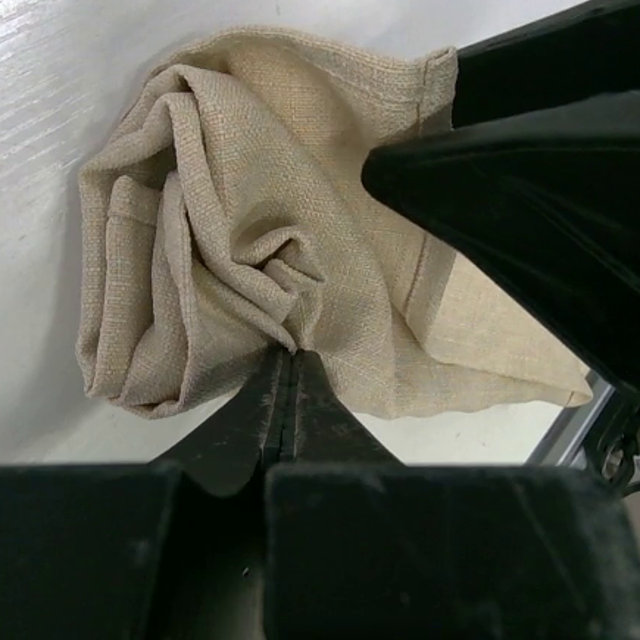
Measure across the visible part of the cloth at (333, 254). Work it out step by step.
Physical size ≈ 9.1 cm
Endpoints: (333, 385), (335, 43)
Apparent size = √((335 - 333)² + (385 - 43)²) = 342 px
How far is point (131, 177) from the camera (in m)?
0.137
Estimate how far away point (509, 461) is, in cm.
33.1
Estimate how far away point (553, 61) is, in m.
0.132
